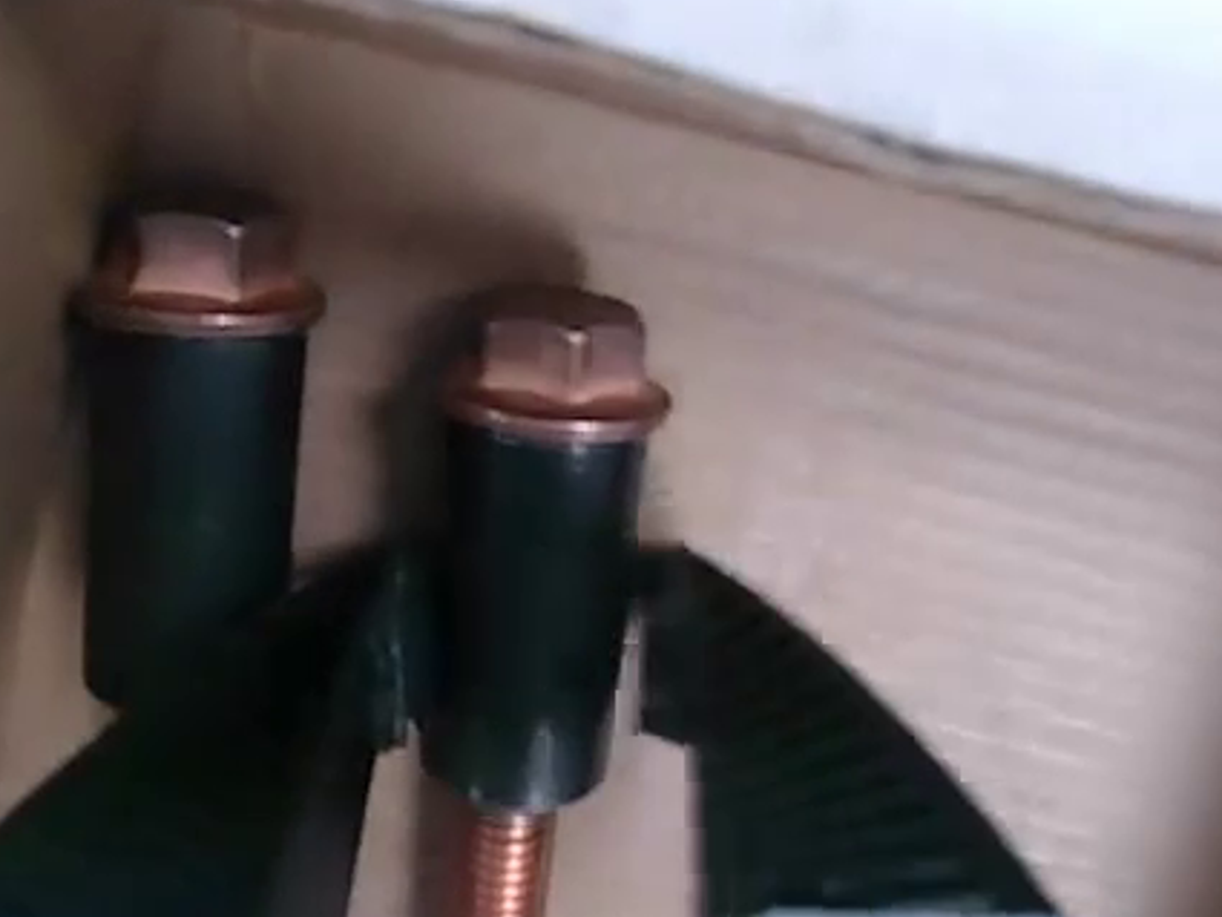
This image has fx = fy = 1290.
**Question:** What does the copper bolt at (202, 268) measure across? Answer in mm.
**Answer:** 11

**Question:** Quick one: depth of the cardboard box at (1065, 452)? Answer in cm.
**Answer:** 12.3

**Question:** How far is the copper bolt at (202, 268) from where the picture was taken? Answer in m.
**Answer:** 0.103

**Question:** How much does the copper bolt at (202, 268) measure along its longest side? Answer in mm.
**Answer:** 16

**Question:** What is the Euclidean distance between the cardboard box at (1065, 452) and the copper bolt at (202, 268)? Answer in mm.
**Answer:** 81

